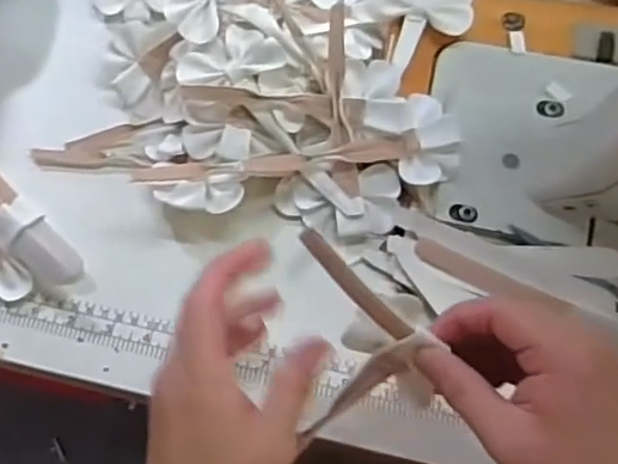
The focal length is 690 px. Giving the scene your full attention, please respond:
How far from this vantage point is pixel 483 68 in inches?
19.86

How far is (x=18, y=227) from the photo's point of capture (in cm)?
41.6

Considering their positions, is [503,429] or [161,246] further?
[161,246]

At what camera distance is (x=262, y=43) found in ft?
1.471

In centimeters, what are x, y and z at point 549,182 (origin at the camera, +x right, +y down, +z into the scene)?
(15.0, -3.1, 46.8)

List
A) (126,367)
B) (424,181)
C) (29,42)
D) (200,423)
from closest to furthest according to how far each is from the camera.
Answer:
(200,423), (126,367), (424,181), (29,42)

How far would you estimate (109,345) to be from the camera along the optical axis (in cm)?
42.6

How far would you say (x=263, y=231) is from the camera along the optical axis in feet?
1.543

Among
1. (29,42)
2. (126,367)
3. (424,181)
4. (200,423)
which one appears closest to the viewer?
(200,423)

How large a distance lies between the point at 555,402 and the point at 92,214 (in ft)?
0.980

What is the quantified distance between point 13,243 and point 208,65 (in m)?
0.168

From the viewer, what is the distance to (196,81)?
43.7 cm

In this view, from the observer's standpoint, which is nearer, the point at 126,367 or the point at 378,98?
the point at 126,367

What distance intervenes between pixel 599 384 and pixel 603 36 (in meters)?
0.300

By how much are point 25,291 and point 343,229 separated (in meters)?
0.212

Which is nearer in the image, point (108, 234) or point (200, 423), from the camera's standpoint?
point (200, 423)

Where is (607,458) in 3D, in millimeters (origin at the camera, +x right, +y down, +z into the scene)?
(128, 99, 320)

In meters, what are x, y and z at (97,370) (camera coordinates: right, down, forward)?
(-0.134, 0.087, 0.420)

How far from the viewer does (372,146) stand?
0.466 m

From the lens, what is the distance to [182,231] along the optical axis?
461 millimetres

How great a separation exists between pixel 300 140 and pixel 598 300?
210mm

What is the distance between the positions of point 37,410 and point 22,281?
2.483ft

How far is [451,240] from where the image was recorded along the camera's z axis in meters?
0.459
